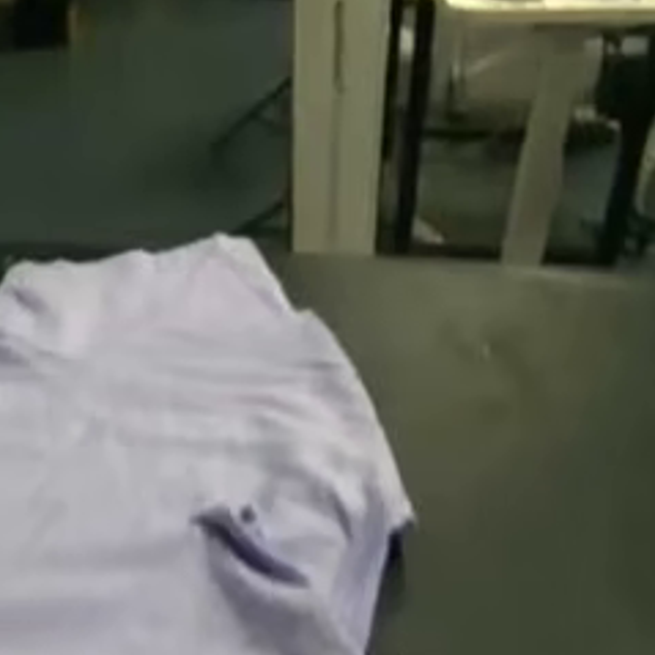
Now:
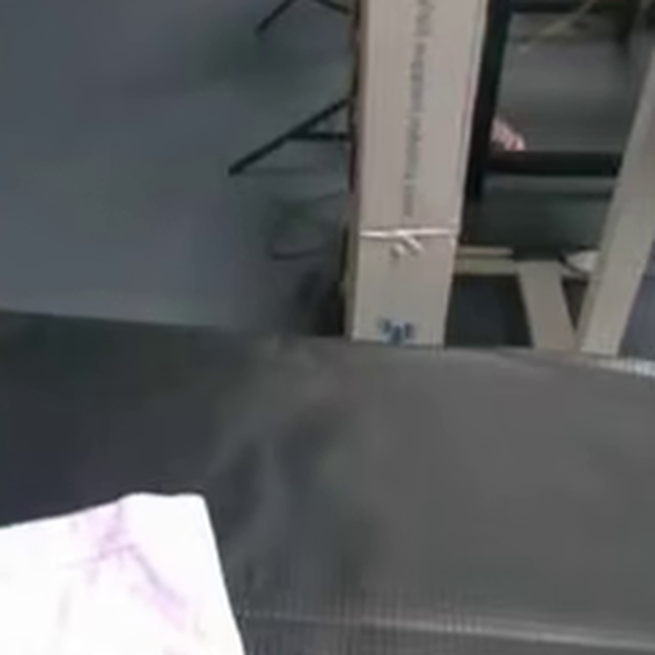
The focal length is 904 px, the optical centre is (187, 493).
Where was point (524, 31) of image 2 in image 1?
[439, 152]
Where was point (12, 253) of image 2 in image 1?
out of view
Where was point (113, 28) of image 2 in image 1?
[83, 146]
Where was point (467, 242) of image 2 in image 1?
hidden
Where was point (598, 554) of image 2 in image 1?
[394, 331]
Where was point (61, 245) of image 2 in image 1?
hidden
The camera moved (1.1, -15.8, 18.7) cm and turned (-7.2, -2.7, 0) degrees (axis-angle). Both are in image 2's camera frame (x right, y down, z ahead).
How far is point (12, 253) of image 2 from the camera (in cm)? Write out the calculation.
Match in image 1: out of view, so can't triangulate
Depth ≈ 198.6 cm
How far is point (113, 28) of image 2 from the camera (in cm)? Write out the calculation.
Match in image 1: (83, 146)
Lens distortion: small
Without the rotation = (83, 146) rotated by (7.2, 2.7, 0) degrees = (121, 10)
Parallax in y = 10 − 28 = -18 px
Pixels from centre = 10 − 493 = -483 px
Depth = (focal length × move down − pixels from centre × move ahead) / parallax = (904 × (-15.8) − (-483) × 18.7) / (-18) = (-14283.2 − (-9032.1)) / (-18) = -5251.1 / (-18) = 291.7 cm
